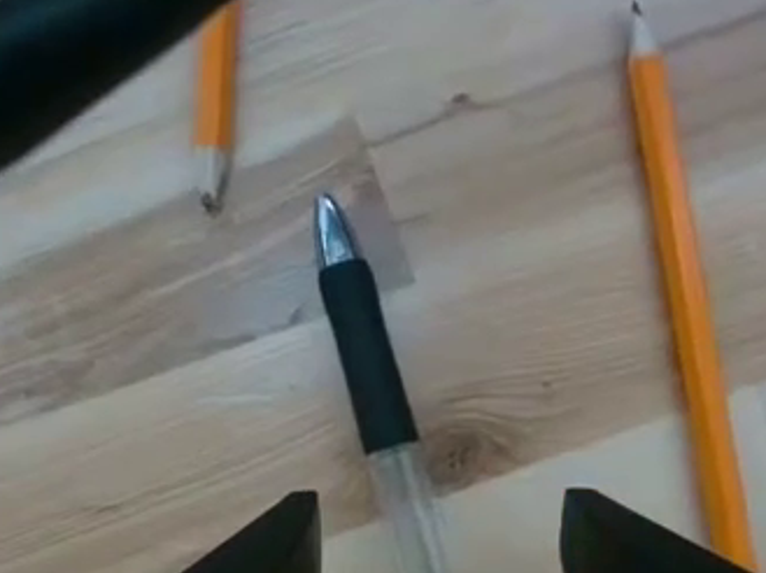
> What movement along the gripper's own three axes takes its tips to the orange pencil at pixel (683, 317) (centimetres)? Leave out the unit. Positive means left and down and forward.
(-5.2, -1.7, 5.4)
